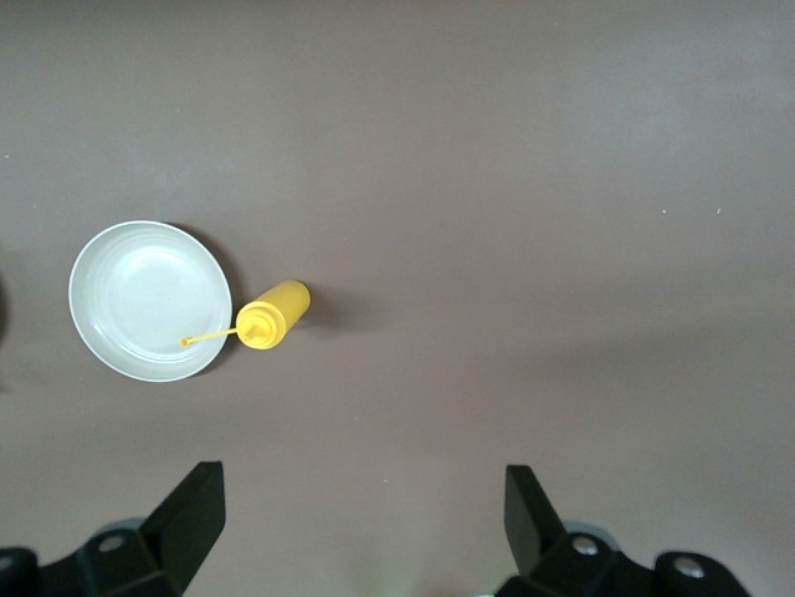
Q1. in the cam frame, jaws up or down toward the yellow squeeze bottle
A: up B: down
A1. A

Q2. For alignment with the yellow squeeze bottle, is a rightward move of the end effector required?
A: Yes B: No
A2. B

